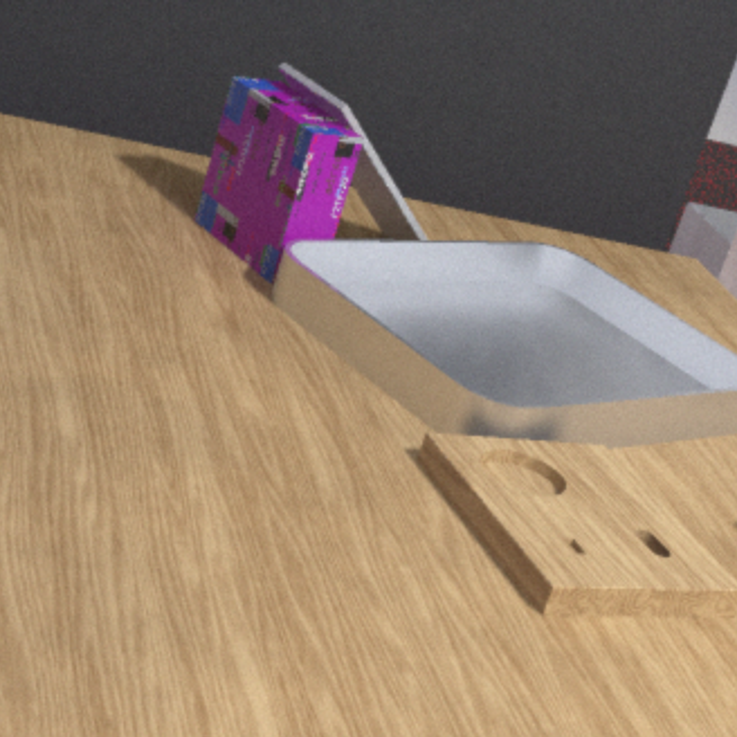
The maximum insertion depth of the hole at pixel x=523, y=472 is 0.6 cm.
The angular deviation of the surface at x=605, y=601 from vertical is 0 degrees.
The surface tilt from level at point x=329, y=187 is 90 degrees.
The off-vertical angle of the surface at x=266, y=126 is 0 degrees.
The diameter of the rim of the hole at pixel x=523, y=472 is 4.1 cm.
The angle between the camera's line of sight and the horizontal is 22 degrees.
